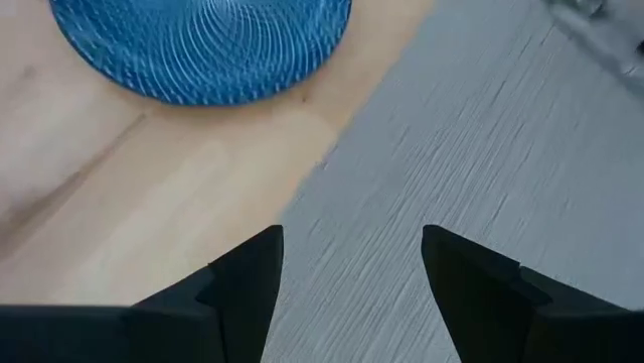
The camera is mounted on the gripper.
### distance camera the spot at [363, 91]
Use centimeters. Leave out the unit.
27.0

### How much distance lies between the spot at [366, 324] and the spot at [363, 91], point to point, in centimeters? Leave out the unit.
18.0

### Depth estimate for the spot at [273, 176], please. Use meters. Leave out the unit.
0.242

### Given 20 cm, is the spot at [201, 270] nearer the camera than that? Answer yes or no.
Yes.

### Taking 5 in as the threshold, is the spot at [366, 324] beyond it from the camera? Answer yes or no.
Yes.

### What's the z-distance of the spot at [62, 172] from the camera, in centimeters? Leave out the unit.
22.0

